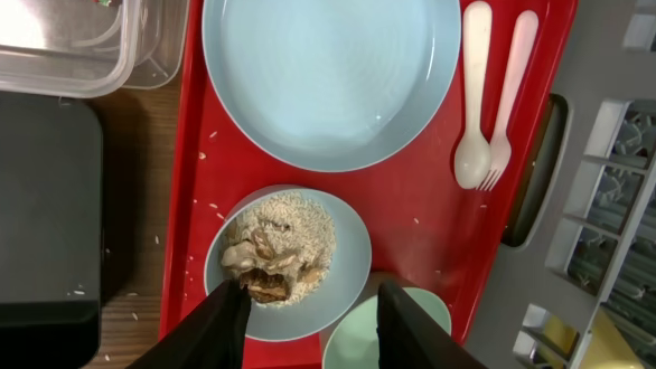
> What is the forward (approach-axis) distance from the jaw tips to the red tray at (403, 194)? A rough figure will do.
Roughly 206 millimetres.
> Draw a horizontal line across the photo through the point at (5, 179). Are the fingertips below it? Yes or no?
Yes.
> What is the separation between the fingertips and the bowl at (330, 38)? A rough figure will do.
Roughly 210 millimetres.
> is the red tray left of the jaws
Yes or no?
No.
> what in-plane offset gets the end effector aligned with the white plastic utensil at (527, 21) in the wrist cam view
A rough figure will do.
177 millimetres to the right; 51 millimetres up.
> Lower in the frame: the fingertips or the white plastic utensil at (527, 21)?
The fingertips.
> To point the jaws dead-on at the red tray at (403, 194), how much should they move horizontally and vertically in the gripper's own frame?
80 millimetres to the right; 88 millimetres down.
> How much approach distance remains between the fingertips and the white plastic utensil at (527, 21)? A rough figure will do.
Roughly 250 millimetres.
